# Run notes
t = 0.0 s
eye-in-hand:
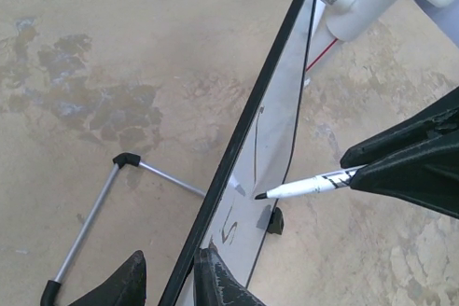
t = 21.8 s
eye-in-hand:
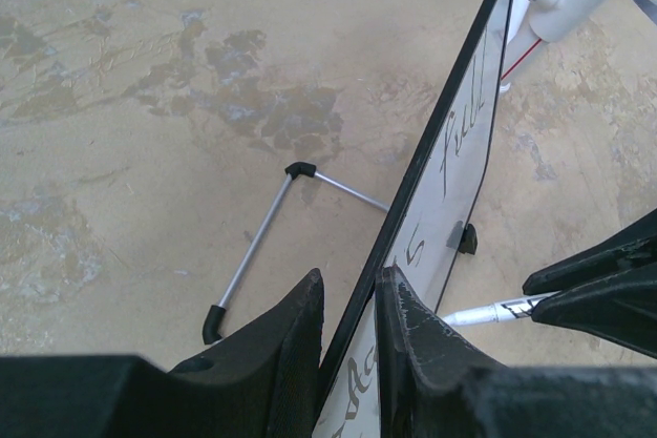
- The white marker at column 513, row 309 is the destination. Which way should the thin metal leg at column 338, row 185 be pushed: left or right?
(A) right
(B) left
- (A) right
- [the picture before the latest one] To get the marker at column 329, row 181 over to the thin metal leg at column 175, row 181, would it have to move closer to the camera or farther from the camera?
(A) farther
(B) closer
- (A) farther
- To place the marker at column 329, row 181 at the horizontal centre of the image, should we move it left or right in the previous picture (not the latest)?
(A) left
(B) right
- (A) left
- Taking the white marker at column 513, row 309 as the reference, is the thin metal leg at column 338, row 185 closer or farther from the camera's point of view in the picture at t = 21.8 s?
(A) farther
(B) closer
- (A) farther
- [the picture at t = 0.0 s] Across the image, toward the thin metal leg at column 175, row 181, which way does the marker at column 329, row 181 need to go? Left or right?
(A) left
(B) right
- (A) left
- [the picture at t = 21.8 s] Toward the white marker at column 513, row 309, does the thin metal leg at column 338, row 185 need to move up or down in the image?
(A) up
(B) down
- (B) down
